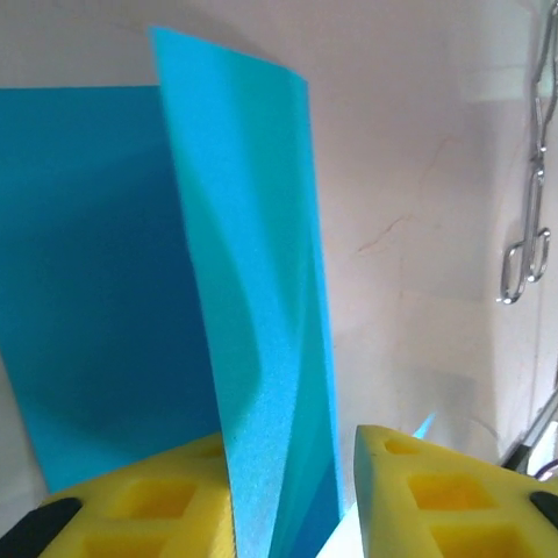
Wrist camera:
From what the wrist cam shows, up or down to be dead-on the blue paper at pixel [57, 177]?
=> up
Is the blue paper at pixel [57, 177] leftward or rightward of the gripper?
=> left
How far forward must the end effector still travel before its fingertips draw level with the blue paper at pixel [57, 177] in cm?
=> 1.7 cm
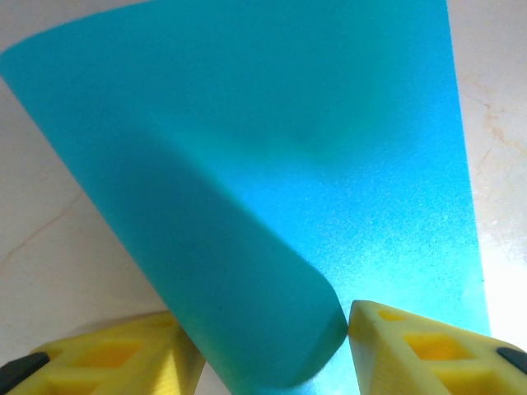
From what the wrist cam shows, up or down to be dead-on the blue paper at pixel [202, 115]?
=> up
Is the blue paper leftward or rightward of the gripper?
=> left
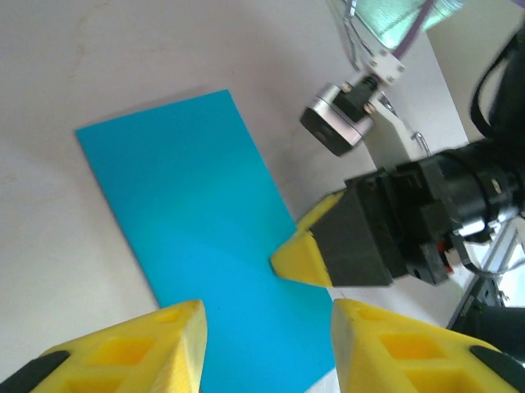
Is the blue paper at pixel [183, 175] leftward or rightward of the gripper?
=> left
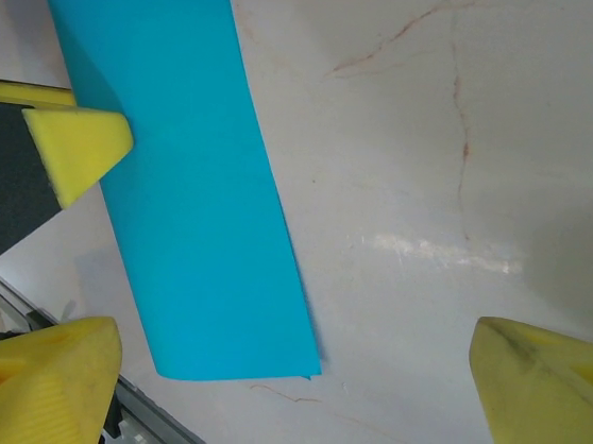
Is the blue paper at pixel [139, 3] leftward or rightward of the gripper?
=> left
